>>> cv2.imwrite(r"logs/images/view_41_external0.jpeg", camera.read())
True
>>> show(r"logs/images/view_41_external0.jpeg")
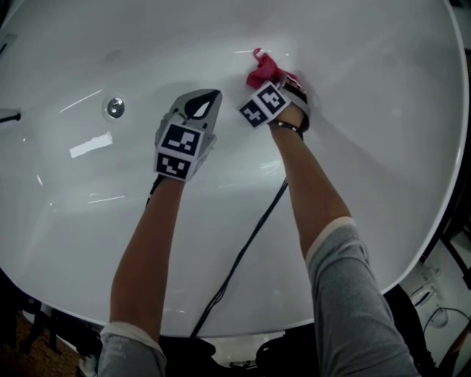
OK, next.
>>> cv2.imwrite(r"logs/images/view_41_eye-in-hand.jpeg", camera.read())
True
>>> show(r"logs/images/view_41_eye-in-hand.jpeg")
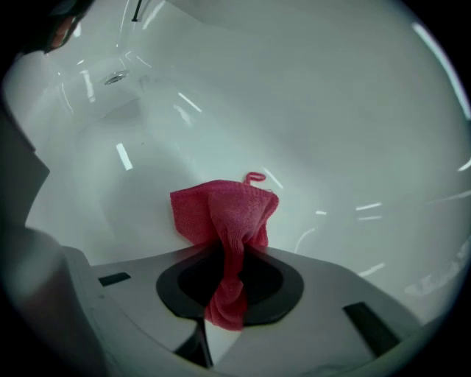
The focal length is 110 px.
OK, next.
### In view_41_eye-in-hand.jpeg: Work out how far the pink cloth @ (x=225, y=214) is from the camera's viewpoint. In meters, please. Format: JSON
{"answer_m": 0.095}

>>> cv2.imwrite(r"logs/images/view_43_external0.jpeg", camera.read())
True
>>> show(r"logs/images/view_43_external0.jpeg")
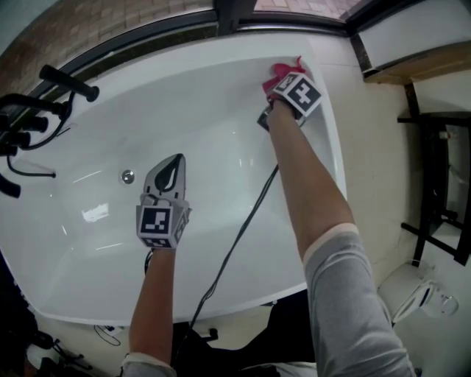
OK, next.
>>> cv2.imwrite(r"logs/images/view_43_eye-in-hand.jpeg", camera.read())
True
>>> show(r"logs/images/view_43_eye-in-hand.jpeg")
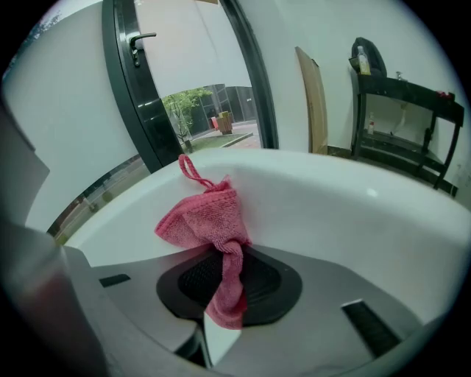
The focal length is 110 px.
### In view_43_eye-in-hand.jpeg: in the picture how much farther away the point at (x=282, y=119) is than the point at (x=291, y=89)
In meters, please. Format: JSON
{"answer_m": 0.168}

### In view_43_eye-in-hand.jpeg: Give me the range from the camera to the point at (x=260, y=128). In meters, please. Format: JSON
{"answer_m": 0.768}

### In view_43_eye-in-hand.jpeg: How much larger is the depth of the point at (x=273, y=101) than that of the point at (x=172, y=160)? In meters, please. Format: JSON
{"answer_m": 0.189}

